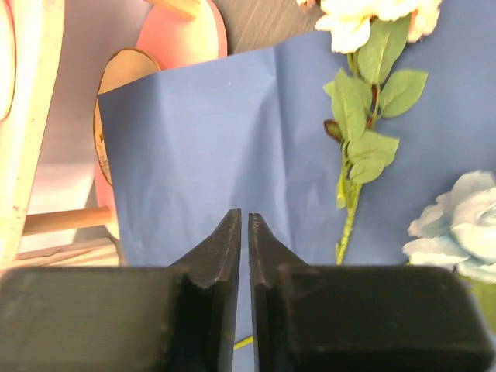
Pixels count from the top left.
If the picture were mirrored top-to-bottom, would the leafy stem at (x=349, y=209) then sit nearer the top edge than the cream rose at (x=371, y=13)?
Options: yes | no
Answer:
yes
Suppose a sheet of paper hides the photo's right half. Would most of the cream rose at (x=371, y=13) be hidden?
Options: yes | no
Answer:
yes
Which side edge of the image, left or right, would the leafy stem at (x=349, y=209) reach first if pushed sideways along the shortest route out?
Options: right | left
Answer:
right
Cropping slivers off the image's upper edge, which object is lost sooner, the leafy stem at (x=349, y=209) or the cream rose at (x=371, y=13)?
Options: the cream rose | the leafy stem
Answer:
the cream rose
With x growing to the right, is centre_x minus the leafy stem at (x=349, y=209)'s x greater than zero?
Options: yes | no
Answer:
no
